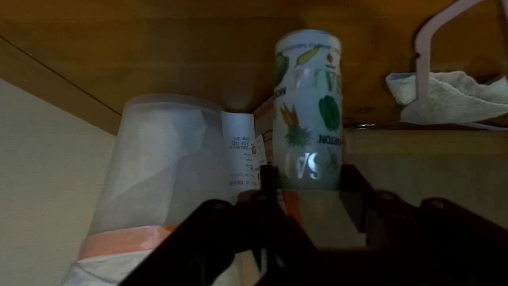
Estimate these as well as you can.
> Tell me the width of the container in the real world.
3.9cm
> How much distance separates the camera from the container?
15.7cm
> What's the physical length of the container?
8.8cm
